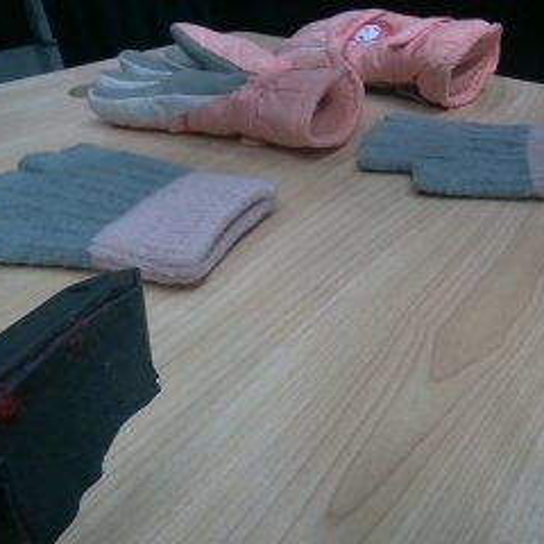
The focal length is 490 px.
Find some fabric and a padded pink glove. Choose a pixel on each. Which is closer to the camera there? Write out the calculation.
Fabric: pixel (98, 209), depth ≈ 23.8 cm
Padded pink glove: pixel (434, 53), depth ≈ 36.3 cm
Compare the depths: 23.8 < 36.3
Answer: fabric
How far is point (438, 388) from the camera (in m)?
0.165
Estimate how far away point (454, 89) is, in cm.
38.6
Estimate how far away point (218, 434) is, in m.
0.150
